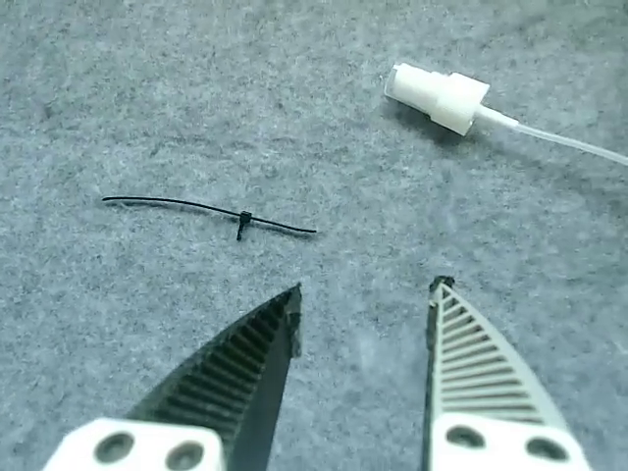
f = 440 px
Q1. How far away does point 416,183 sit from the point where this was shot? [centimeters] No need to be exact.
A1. 20 centimeters.

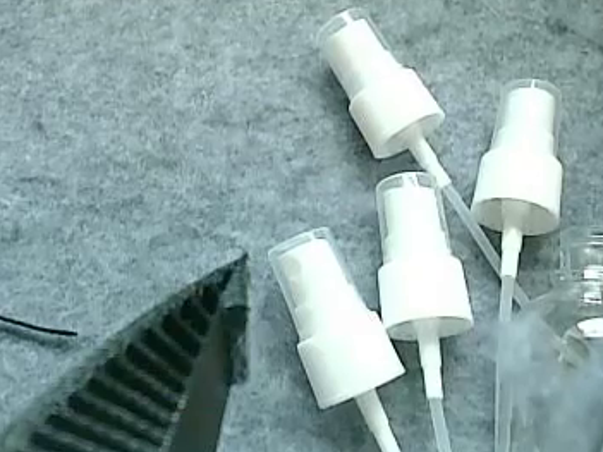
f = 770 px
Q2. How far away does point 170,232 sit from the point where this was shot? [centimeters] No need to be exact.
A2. 22 centimeters.

